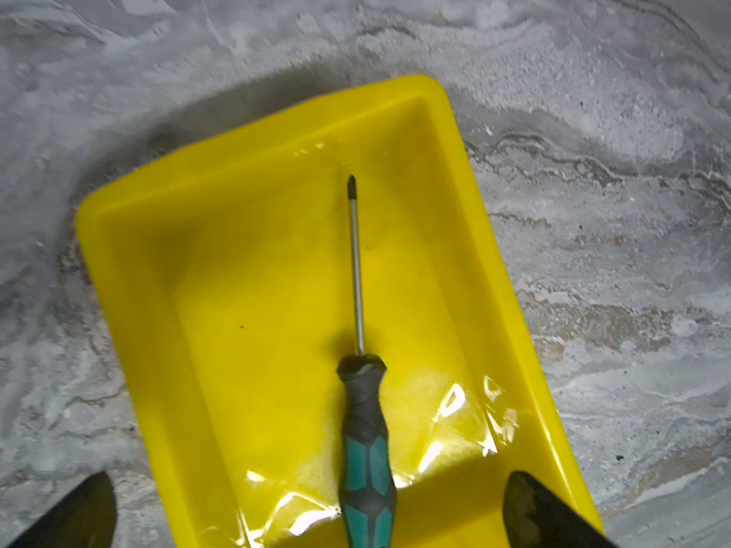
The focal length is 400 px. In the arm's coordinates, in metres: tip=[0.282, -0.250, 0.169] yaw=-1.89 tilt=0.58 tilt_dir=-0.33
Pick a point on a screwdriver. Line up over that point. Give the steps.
Screwdriver: at (366, 492)
Going straight down, the gripper lands at: (309, 395)
Error right in the image ≈ 0.031 m
Error up in the image ≈ -0.045 m
Image right, in the arm's axes = (cos(yaw), sin(yaw)) = (cos(-1.89), sin(-1.89)) = (-0.314, -0.949)
Image up, in the arm's axes = (-sin(yaw), cos(yaw)) = (0.949, -0.314)
Move = error right × image right + error up × image up = 0.031 × (-0.314, -0.949) + (-0.045) × (0.949, -0.314) = (-0.052, -0.015) m
Goal = tip + move = (0.282, -0.250) + (-0.052, -0.015) = (0.230, -0.265) m
Length of the move = √((-0.052)² + (-0.015)²) = 0.054 m
Lined up already (within 0.02 m)? 0.054 ≥ 0.02, so no
